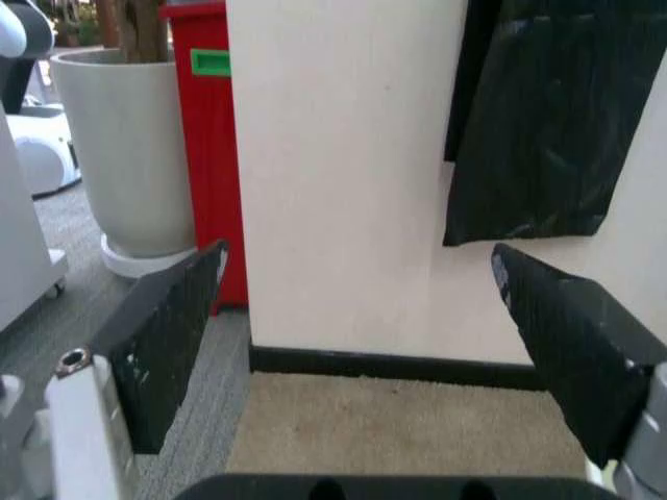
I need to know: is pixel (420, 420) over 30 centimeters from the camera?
Yes
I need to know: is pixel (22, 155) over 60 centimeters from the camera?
Yes
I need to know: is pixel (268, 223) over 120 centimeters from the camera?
No
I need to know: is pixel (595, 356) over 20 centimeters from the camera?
No
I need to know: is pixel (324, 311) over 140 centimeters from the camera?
No
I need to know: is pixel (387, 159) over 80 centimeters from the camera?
No
